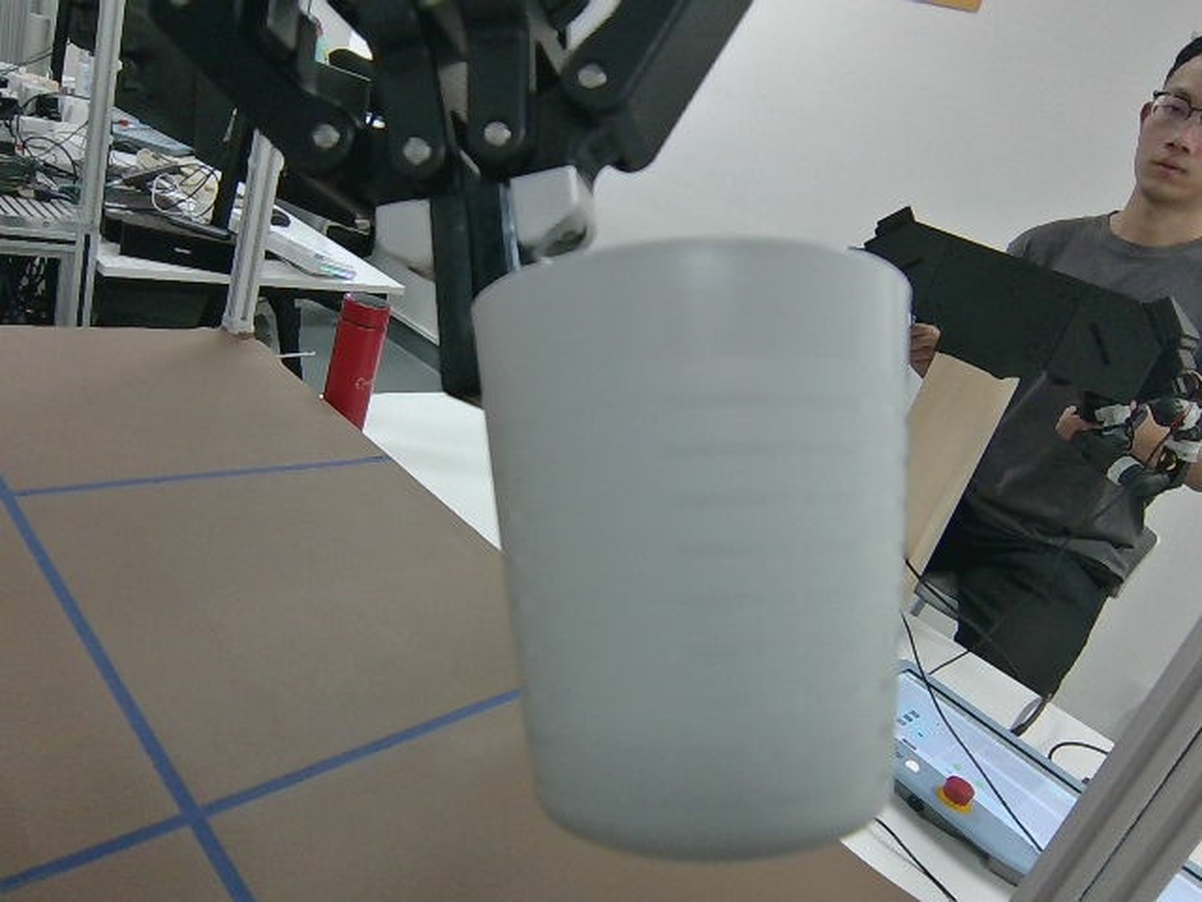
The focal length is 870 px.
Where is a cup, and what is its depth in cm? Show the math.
Location: (695, 399)
Opposite edges: (691, 241), (691, 857)
Apparent span = 857 - 241 = 616 px
Real span ≈ 8.7 cm
Depth = focal length × real span / apparent span = 870 × 8.7 / 616 = 12.3 cm
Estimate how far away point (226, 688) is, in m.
0.638
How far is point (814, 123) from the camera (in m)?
2.687
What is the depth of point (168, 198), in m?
1.976
